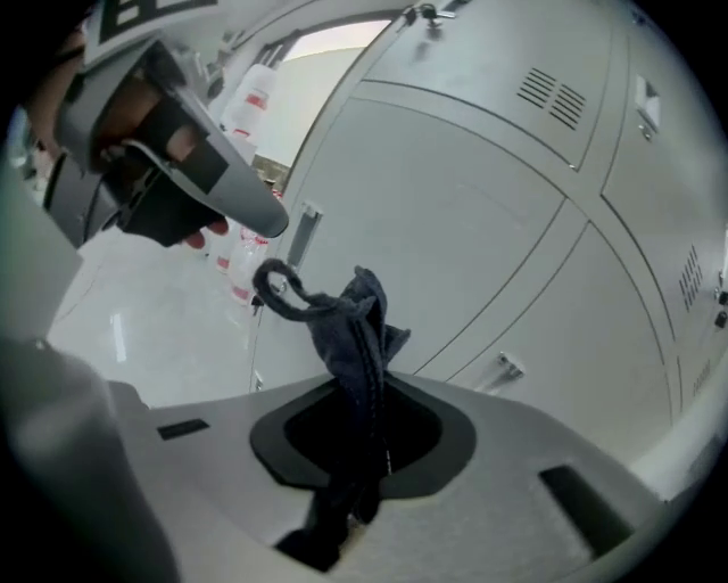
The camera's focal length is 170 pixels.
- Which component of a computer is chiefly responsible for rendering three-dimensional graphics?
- The graphics processing unit (GPU)
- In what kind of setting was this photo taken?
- It was taken in an indoor room with a pale, glossy floor and light-coloured cabinets.
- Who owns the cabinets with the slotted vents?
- The photo does not show who owns the cabinets.
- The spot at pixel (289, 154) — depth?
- About 117.1 cm.
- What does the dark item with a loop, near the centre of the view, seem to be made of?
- Fabric
